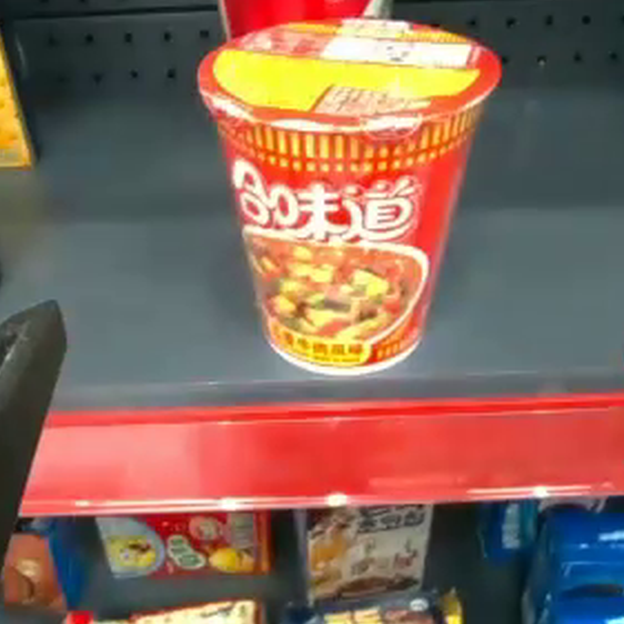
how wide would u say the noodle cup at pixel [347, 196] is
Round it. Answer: around 7 cm
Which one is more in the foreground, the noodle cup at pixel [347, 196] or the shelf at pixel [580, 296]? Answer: the noodle cup
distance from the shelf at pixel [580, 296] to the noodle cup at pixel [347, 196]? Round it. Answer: around 13 cm
